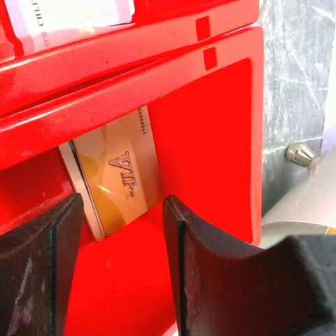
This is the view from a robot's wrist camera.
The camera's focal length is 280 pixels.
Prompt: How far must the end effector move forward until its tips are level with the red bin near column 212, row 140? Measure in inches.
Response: about 0.8 inches

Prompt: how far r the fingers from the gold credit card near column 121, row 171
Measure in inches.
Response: about 1.1 inches

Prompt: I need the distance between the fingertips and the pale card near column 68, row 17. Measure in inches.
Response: about 3.6 inches

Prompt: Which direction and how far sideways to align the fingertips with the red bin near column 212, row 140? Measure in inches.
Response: right by 1.8 inches

